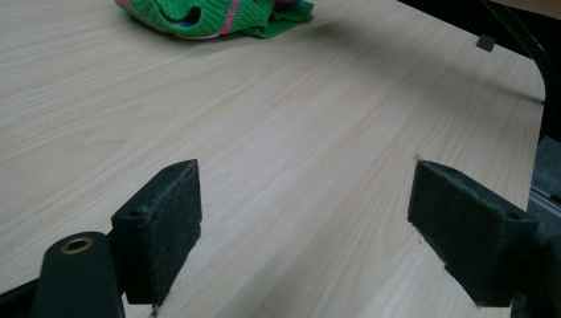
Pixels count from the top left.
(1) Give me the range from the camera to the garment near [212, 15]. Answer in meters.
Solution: 0.248 m
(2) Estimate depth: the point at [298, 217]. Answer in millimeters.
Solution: 170 mm
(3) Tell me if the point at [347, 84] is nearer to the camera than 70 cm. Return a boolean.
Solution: true
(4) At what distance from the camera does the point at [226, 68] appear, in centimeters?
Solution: 25.3 cm
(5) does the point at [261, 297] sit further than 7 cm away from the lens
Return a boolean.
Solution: true
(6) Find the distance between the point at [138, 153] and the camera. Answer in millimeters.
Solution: 180 mm
